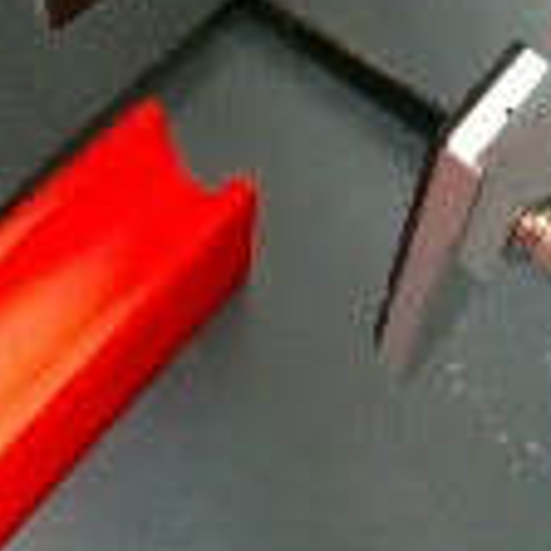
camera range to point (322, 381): 189 mm
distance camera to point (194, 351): 190 mm
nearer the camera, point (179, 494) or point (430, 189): Point (430, 189)
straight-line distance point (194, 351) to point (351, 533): 50 mm
